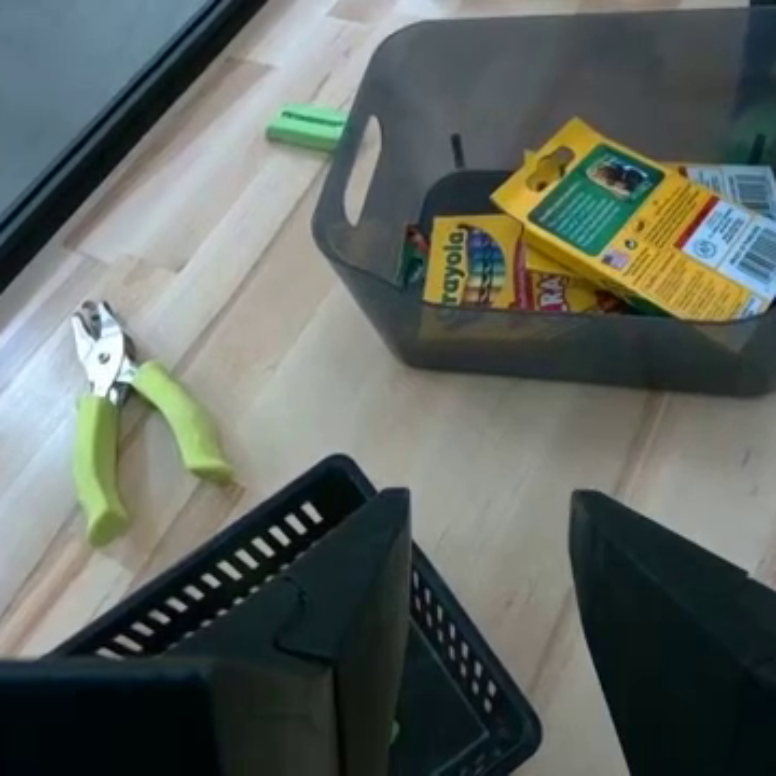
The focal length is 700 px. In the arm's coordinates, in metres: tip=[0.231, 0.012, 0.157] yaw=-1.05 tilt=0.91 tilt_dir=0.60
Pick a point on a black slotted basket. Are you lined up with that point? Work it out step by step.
Black slotted basket: pixel (466, 714)
Spot straight below the gripper: (501, 661)
Offset right in the image ≈ -0.013 m
Offset up in the image ≈ -0.007 m
Image right, in the arm's axes = (cos(yaw), sin(yaw)) = (cos(-1.05), sin(-1.05)) = (0.498, -0.867)
Image up, in the arm's axes = (-sin(yaw), cos(yaw)) = (0.867, 0.498)
Move = offset right · image right + offset up · image up = -0.013 · (0.498, -0.867) + (-0.007) · (0.867, 0.498) = (-0.013, 0.008) m
Target = tip + move = (0.231, 0.012) + (-0.013, 0.008) = (0.218, 0.020) m
Length of the move = √((-0.013)² + 0.008²) = 0.015 m
Lined up (within 0.02 m)? 0.015 < 0.02, so yes
